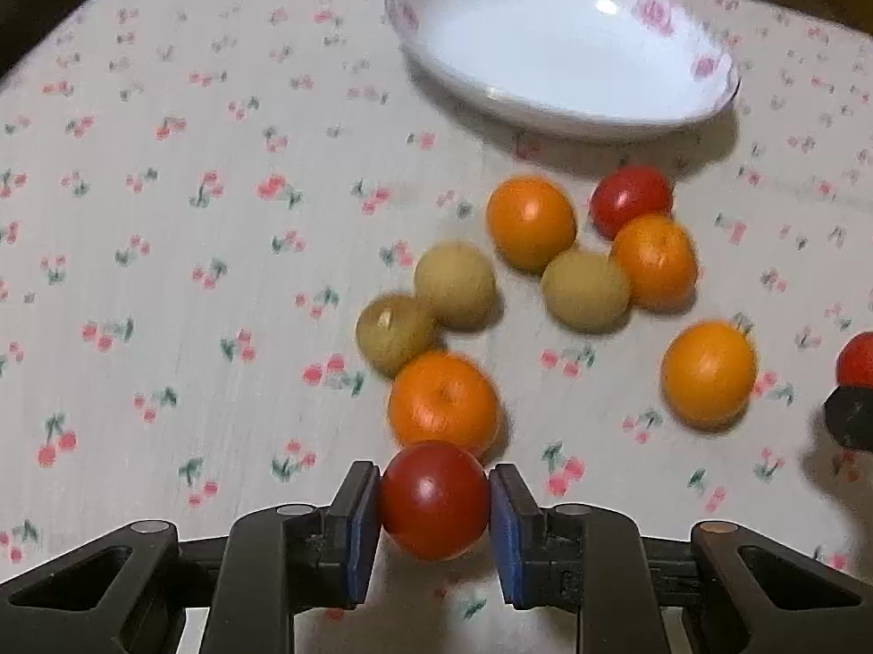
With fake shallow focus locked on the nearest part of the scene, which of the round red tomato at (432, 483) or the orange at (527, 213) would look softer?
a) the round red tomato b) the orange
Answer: b
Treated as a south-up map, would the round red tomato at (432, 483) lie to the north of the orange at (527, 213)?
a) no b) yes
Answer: b
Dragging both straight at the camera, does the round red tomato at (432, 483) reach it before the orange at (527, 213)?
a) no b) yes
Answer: b
